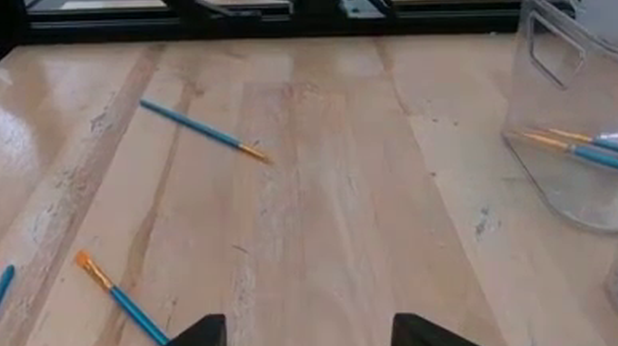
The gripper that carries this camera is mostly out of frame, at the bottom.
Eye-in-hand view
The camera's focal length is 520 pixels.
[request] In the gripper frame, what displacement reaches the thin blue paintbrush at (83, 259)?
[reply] Left by 11.5 cm, down by 5.8 cm, forward by 18.6 cm
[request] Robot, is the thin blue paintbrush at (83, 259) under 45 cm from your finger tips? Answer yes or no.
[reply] Yes
